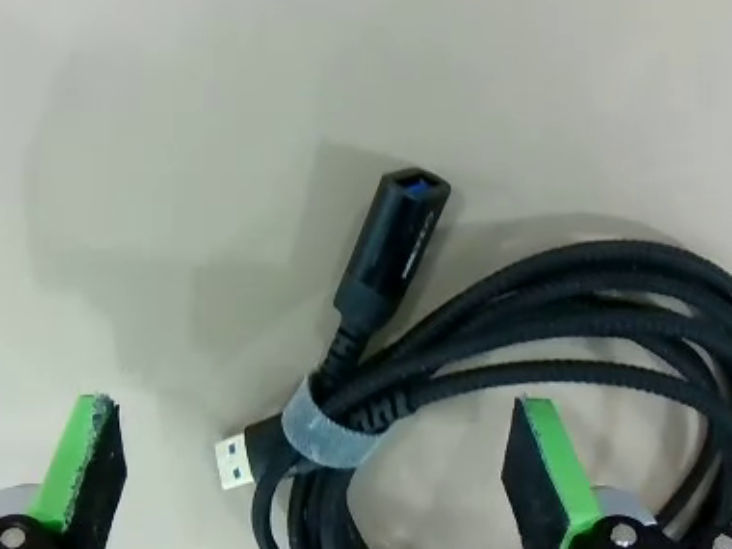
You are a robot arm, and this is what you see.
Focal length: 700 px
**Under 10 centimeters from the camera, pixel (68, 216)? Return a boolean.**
false

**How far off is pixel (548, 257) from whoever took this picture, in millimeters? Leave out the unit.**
136

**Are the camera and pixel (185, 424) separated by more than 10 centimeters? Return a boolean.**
true

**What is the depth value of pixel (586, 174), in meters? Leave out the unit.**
0.139

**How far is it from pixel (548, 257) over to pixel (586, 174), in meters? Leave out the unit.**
0.020

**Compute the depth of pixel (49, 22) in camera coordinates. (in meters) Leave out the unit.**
0.122

